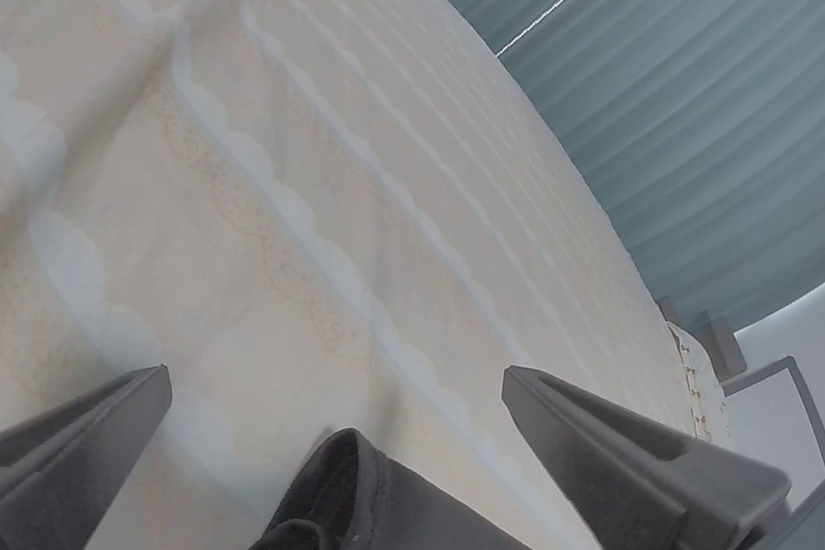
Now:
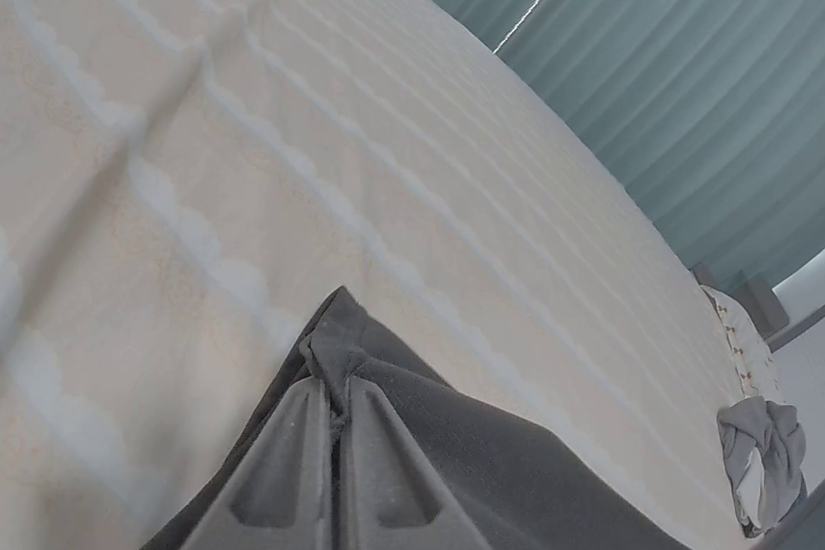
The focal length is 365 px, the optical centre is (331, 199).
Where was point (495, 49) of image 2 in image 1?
[498, 53]
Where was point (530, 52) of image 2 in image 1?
[534, 63]
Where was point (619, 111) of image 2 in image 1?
[614, 136]
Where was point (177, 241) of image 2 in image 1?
[108, 364]
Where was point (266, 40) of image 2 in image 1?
[267, 20]
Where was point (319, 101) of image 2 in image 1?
[327, 113]
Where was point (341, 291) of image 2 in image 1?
[343, 417]
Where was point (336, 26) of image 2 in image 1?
[350, 11]
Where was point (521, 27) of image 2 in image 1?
[529, 35]
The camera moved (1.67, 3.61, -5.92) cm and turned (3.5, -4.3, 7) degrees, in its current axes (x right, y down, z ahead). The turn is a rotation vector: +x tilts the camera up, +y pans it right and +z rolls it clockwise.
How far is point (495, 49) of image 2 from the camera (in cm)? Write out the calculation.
Match in image 1: (498, 53)
Lens distortion: too large to triangulate
Estimated depth ≈ 134.1 cm
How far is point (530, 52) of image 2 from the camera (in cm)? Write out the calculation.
Match in image 1: (534, 63)
Lens distortion: too large to triangulate
Estimated depth ≈ 126.5 cm
